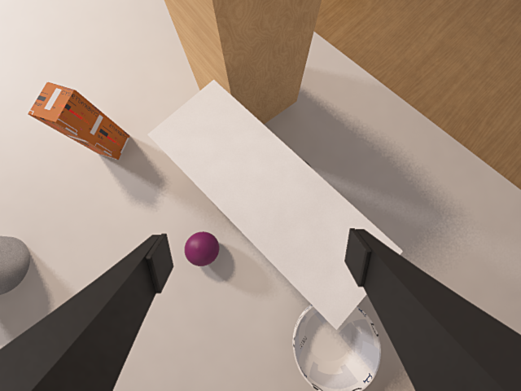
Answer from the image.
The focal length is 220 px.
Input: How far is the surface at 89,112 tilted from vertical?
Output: 0 deg
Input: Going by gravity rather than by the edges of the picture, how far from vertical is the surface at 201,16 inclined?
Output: 0 deg
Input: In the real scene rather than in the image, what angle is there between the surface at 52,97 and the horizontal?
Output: 0 deg
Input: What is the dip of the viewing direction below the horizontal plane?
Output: 77 deg
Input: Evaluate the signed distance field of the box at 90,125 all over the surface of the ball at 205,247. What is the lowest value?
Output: 153 mm
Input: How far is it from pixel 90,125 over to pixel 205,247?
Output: 188 mm
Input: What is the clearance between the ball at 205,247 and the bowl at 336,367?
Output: 111 mm
